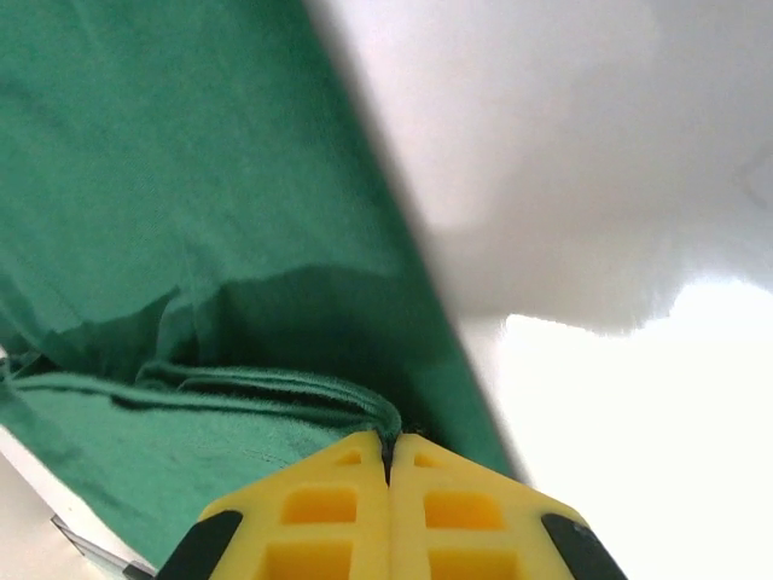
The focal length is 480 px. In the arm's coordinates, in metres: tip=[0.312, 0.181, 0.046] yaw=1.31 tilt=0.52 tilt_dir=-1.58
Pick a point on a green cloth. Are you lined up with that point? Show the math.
Green cloth: at (202, 230)
Spot straight below the gripper: (444, 378)
Gap right in the image ≈ -0.068 m
Gap up in the image ≈ 0.024 m
Image right, in the arm's axes = (cos(yaw), sin(yaw)) = (cos(1.31), sin(1.31)) = (0.258, 0.966)
Image up, in the arm's axes = (-sin(yaw), cos(yaw)) = (-0.966, 0.258)
Move = gap right * image right + gap up * image up = -0.068 * (0.258, 0.966) + 0.024 * (-0.966, 0.258) = (-0.041, -0.059) m
Target = tip + move = (0.312, 0.181) + (-0.041, -0.059) = (0.271, 0.122) m
Length of the move = sqrt((-0.041)^2 + (-0.059)^2) = 0.072 m
Lined up (within 0.02 m)? 0.072 >= 0.02, so no
